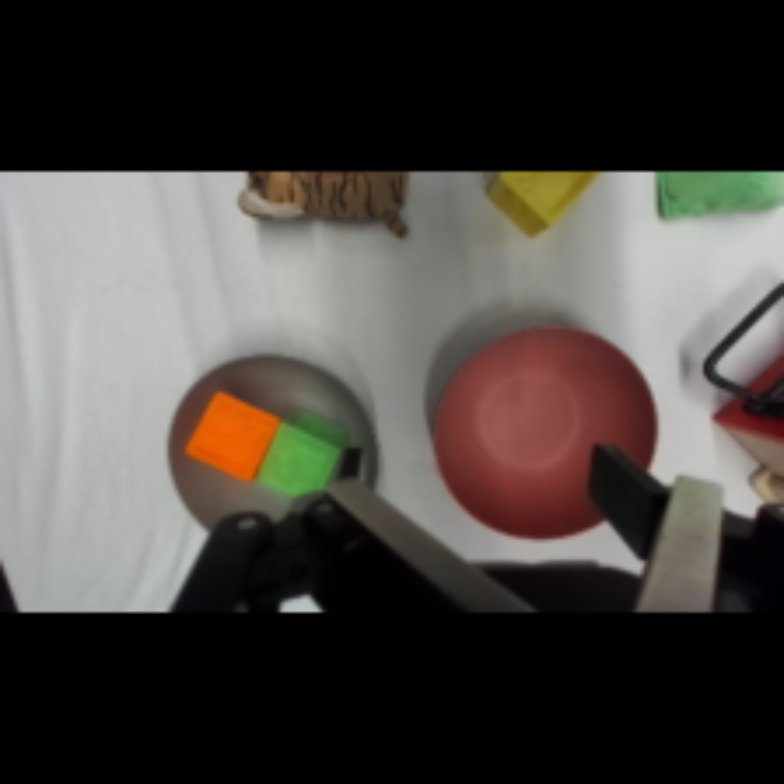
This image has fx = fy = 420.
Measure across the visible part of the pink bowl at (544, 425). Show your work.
Actual span ≈ 17.5 cm
Edge pixels: (467, 509), (620, 355)
Span in pixels = √((620 - 467)² + (509 - 355)²) = 217 px
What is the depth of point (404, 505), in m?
0.42
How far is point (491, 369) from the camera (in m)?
0.37
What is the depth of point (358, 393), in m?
0.40
